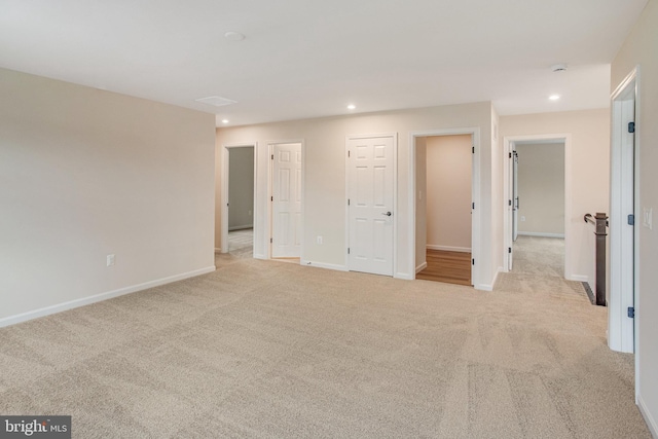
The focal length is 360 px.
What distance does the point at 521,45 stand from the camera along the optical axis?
276cm

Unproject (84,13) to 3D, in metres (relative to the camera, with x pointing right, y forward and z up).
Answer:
(-1.56, 2.28, 1.32)

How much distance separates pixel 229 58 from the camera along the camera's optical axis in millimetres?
3035

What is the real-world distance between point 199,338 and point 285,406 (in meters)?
1.26

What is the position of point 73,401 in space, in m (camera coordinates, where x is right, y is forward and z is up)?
(-1.52, 2.11, -1.08)

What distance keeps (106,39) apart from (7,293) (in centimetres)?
254

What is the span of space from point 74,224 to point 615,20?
504 cm

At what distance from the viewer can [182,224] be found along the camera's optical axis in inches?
198

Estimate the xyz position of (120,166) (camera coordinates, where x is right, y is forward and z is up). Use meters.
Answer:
(-2.47, 4.22, 0.63)

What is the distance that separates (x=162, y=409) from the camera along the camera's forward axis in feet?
6.70

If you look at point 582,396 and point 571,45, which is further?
point 571,45

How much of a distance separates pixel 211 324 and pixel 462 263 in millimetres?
4474

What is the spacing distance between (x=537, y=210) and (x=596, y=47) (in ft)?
25.7

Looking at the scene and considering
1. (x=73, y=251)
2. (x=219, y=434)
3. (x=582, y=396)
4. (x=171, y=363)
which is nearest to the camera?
(x=219, y=434)

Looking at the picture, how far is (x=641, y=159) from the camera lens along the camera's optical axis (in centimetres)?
220

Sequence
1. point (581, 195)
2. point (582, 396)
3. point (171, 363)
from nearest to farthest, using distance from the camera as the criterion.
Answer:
point (582, 396) → point (171, 363) → point (581, 195)

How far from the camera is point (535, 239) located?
9094mm

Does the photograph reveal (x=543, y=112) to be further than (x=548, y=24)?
Yes

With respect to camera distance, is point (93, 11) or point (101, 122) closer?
point (93, 11)

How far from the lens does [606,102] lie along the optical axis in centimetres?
455

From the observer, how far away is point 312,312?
12.1ft

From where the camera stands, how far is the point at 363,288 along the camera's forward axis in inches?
181

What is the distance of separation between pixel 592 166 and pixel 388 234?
2.98 meters
